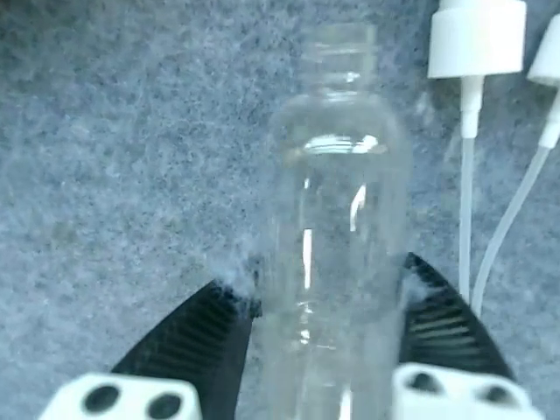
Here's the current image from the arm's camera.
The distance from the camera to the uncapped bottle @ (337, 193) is 4.8 in.
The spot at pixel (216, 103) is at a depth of 4.8 in.
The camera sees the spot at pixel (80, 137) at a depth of 5.0 in.
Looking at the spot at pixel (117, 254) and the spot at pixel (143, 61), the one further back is the spot at pixel (117, 254).
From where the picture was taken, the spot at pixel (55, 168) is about 5.1 in away.
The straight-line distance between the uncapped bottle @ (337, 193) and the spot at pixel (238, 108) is 1.6 in.
